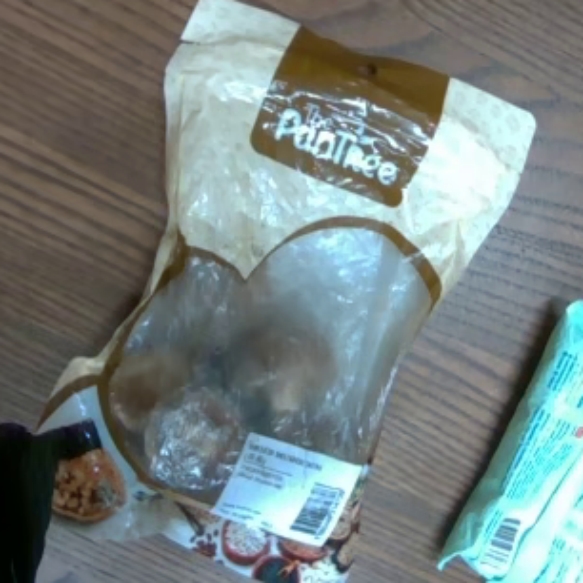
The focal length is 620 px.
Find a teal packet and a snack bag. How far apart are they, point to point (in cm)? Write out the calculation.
Teal packet: at (547, 530), depth ≈ 26.3 cm
Snack bag: at (347, 157), depth ≈ 25.3 cm
Offset across the image ≈ 17.9 cm
Depth offset = 26.3 − 25.3 = 1.0 cm
Total distance = √(offset across the image² + depth offset²) = √(17.9² + 1.0²) = 17.9 cm
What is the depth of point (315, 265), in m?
0.248
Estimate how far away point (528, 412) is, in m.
0.262
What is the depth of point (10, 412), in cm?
26.2
